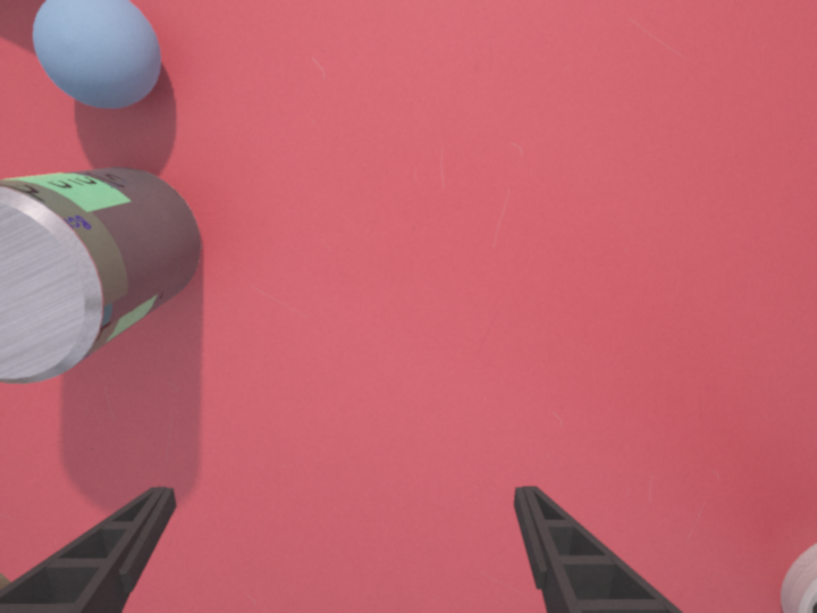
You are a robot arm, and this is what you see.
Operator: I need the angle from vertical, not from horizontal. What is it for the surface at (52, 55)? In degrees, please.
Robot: 65
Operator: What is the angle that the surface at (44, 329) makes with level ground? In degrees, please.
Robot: 0
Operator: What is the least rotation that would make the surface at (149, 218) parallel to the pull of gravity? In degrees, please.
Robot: 0
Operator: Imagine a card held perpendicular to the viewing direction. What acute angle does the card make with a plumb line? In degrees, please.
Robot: 73
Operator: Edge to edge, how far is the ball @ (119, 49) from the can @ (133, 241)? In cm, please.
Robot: 2.8
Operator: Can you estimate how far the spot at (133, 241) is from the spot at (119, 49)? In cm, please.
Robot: 8.2
